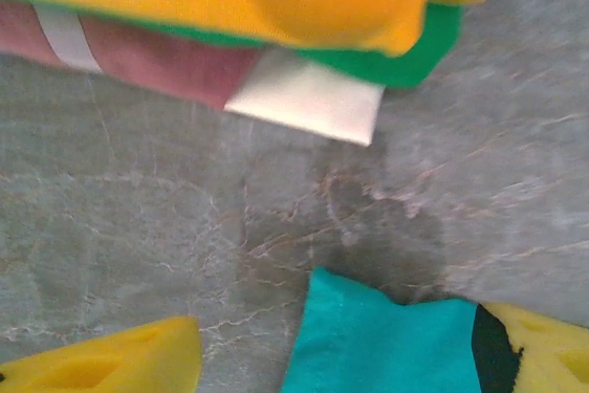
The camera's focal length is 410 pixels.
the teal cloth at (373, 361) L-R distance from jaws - right 14 mm
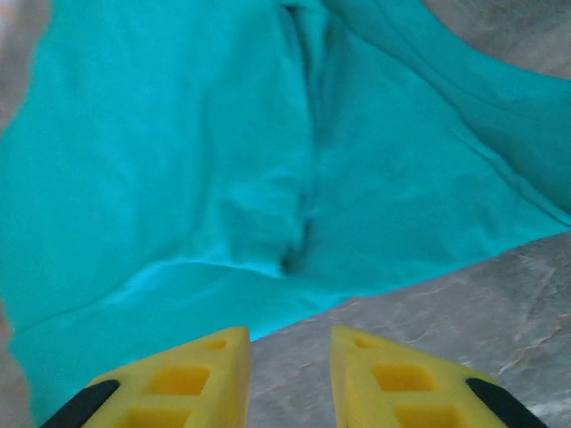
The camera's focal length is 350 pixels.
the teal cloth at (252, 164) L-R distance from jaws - left 22 mm
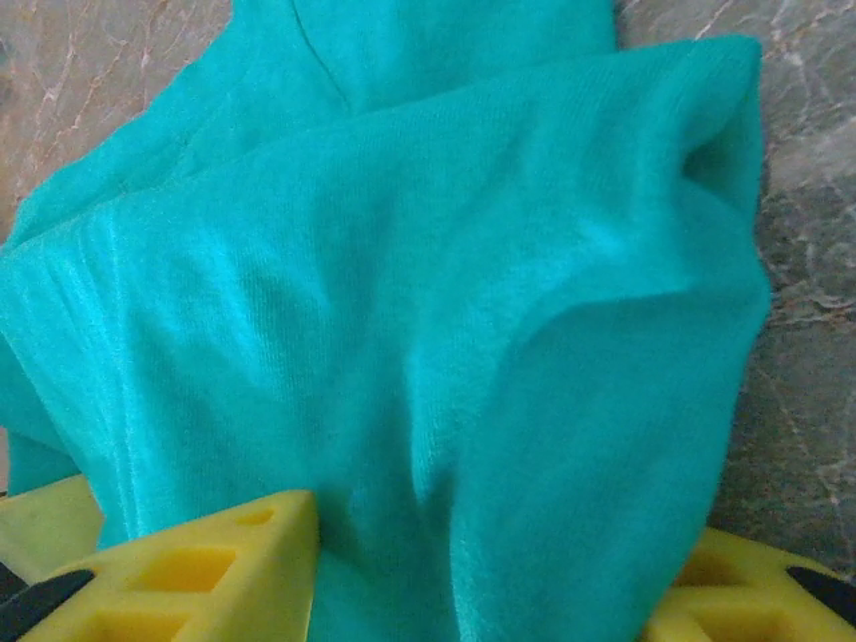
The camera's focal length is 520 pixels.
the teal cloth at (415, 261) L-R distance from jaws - left 4 mm
